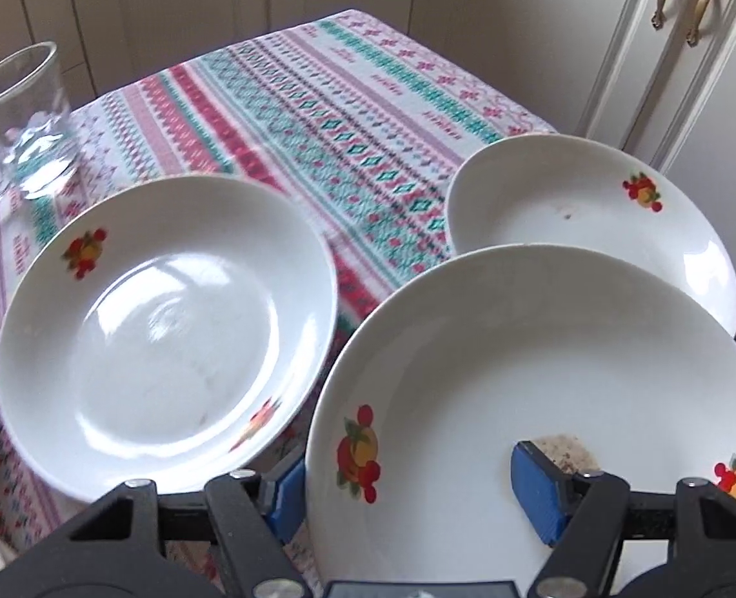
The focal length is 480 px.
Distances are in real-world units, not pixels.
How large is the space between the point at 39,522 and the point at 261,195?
204 millimetres

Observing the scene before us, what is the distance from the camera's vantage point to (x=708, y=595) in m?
0.044

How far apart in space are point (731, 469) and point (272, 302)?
22.0 cm

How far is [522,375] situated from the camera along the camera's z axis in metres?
0.165

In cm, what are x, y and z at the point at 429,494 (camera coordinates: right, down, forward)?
(1.9, 6.2, 14.3)

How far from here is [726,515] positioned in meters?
0.067

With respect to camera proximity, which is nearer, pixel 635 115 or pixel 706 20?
pixel 706 20

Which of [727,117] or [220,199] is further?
[727,117]

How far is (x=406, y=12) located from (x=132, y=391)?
1.127 metres

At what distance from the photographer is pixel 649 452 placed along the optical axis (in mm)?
151

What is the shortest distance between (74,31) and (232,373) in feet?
2.662

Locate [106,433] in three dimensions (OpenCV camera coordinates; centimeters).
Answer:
(-12.7, 6.1, 20.0)

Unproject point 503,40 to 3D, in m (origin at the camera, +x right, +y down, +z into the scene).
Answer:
(0.263, -0.543, 0.868)

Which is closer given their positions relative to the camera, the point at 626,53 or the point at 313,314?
the point at 313,314

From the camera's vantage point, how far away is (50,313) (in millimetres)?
222

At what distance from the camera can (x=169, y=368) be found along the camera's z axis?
0.224 m

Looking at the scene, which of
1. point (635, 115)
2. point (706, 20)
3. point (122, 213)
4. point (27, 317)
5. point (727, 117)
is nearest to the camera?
point (27, 317)

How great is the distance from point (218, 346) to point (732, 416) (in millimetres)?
232

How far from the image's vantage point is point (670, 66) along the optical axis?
1.964 feet

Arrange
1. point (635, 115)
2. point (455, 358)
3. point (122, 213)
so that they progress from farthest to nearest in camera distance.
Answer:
point (635, 115), point (122, 213), point (455, 358)

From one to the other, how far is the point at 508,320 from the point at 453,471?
2.24 inches

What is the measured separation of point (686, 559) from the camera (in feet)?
0.174

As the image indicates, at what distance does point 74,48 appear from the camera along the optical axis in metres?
0.664
